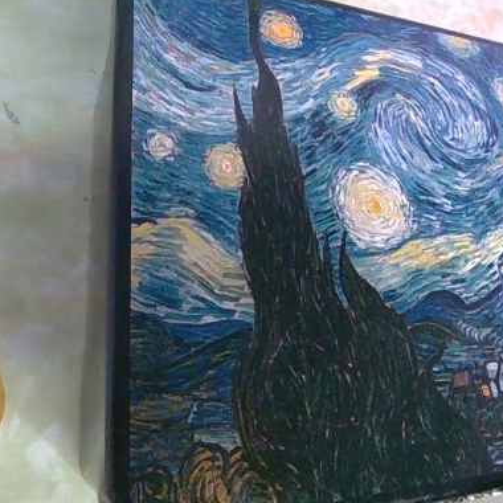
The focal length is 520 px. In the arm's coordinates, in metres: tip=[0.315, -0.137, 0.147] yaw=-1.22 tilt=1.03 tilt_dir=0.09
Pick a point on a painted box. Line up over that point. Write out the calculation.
Painted box: pixel (372, 211)
Spot straight below the gripper: (188, 374)
Error right in the image ≈ 0.060 m
Error up in the image ≈ 0.056 m
Image right, in the arm's axes = (cos(yaw), sin(yaw)) = (cos(-1.22), sin(-1.22)) = (0.344, -0.939)
Image up, in the arm's axes = (-sin(yaw), cos(yaw)) = (0.939, 0.344)
Move = error right × image right + error up × image up = 0.060 × (0.344, -0.939) + 0.056 × (0.939, 0.344) = (0.073, -0.037) m
New position = tip + move = (0.315, -0.137) + (0.073, -0.037) = (0.388, -0.174) m
Distance to move = √(0.073² + (-0.037)²) = 0.082 m
Lined up to begin with (within 0.02 m)? 0.082 ≥ 0.02, so no
